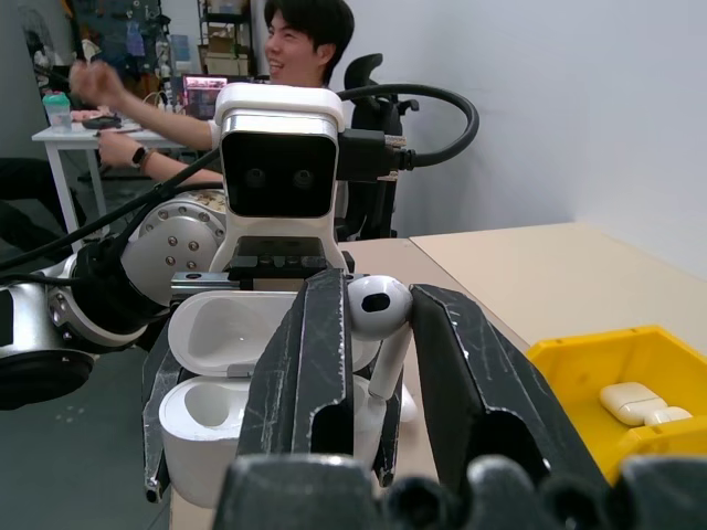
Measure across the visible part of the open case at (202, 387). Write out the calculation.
True size ≈ 5.0 cm
Endpoints: (170, 472), (239, 291)
Size in the image = √((239 − 170)² + (472 − 291)²) = 194 px
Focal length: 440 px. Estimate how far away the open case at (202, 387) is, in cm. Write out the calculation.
Depth = focal length × true size ÷ size in the image = 440 × 5.0 ÷ 194 = 11.3 cm
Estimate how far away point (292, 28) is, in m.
0.908
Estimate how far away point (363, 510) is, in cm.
4.3
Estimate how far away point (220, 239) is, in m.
0.237
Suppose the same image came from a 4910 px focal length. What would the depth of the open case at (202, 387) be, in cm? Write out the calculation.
Depth = focal length × true size ÷ size in the image = 4910 × 5.0 ÷ 194 = 126.5 cm
